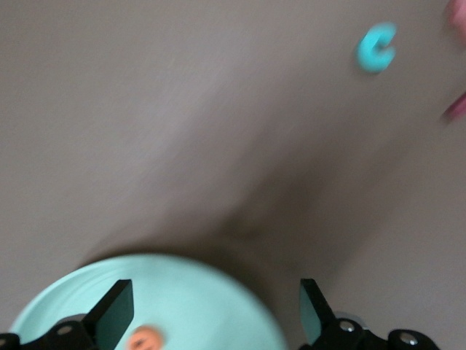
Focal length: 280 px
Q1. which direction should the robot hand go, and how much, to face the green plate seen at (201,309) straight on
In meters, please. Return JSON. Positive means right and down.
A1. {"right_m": -0.015, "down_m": 0.037}

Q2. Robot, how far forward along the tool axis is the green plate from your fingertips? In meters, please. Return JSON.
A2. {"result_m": 0.038}

